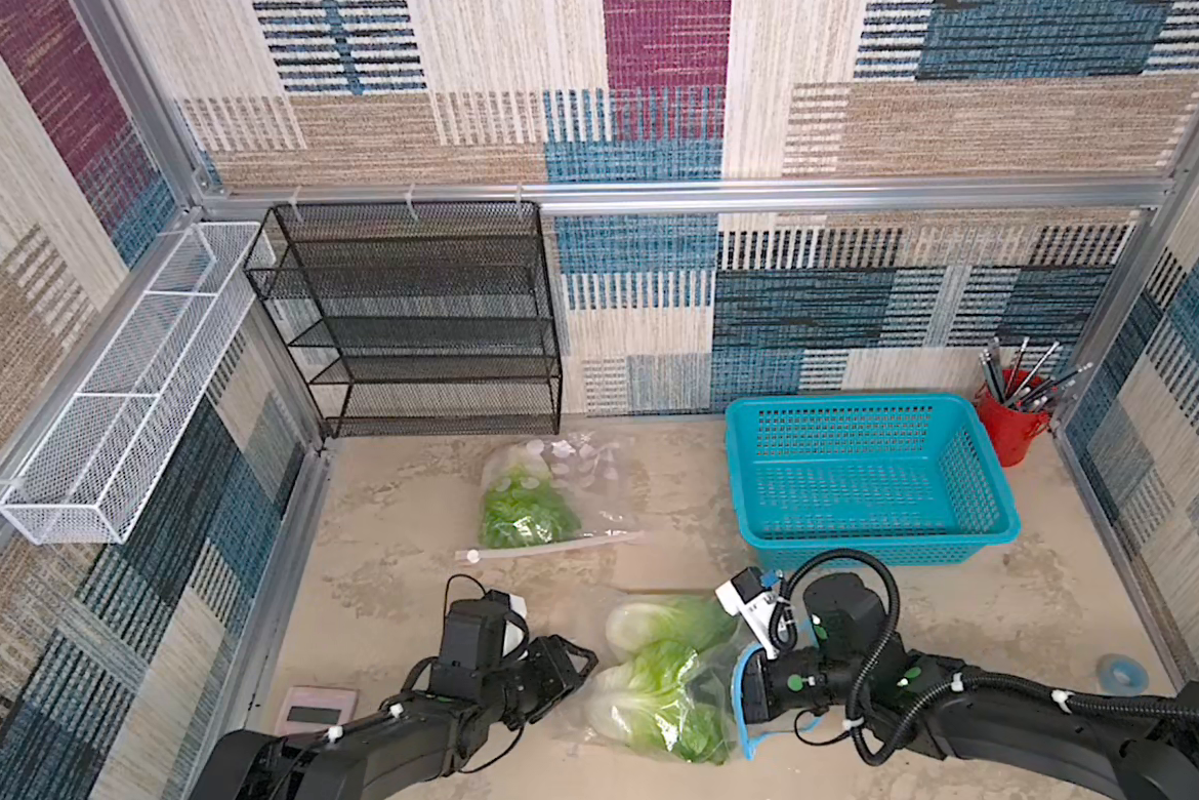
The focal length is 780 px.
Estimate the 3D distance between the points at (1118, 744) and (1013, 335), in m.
0.818
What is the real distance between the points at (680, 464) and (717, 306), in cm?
23.6
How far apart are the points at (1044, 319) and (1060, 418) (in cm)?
19.0
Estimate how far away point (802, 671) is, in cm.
74.3
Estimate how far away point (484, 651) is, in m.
0.751
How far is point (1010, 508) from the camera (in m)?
0.986
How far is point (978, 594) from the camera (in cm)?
102.6
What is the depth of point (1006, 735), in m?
0.572
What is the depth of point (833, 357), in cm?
119.3
